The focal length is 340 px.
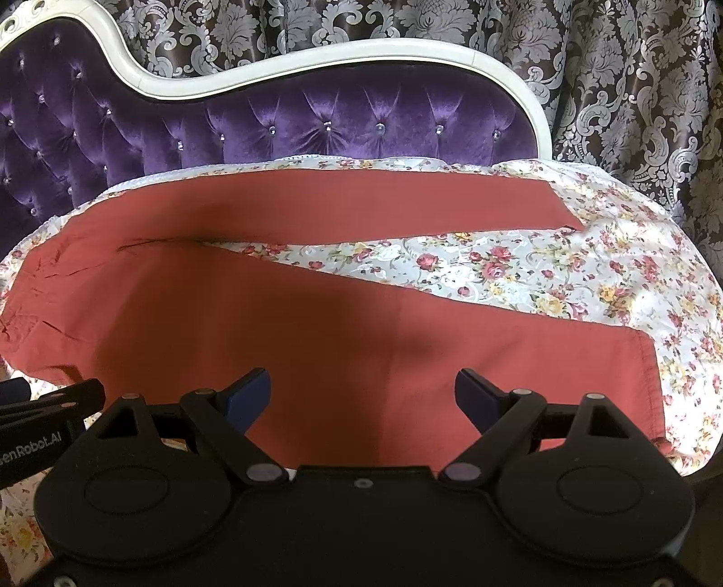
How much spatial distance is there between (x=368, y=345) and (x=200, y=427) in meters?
0.214

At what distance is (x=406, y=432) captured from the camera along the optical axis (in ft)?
0.753

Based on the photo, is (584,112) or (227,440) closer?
(227,440)

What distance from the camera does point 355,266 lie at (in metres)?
0.350

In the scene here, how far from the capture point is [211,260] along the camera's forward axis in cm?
35.0

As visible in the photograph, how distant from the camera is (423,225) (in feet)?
1.306

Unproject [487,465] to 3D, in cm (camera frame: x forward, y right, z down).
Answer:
(5.7, 2.4, 3.3)

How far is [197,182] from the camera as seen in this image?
0.468 metres

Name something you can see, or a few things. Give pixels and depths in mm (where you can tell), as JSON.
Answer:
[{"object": "floral sheet", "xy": [542, 271], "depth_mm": 340}, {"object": "hem", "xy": [651, 384]}]

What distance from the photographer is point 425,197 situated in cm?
44.3

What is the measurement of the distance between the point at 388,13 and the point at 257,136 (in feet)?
1.088

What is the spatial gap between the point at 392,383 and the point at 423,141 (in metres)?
0.432

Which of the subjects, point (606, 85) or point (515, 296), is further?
point (606, 85)

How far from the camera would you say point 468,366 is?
264mm

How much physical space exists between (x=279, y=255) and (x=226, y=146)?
331 millimetres

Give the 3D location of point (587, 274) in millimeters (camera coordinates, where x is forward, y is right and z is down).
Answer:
(336, 262, -25)

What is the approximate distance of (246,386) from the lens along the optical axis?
105 millimetres
